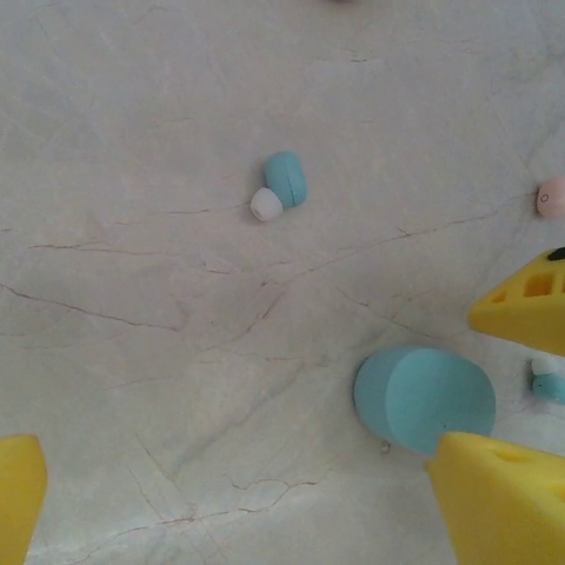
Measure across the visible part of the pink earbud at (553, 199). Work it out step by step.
Actual size ≈ 2.3 cm
Endpoints: (546, 218), (563, 176)
Size in pixels = √((563 - 546)² + (218 - 176)²) = 45 px
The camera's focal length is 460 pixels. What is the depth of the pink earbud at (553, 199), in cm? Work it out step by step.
Distance from the camera = focal length · actual size / size in pixels = 460 · 2.3 / 45 = 23.5 cm
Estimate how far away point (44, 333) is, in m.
0.15
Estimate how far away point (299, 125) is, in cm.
19.0
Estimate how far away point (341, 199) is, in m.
0.20
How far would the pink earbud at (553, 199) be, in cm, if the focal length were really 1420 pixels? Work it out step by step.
Distance from the camera = focal length · actual size / size in pixels = 1420 · 2.3 / 45 = 72.6 cm
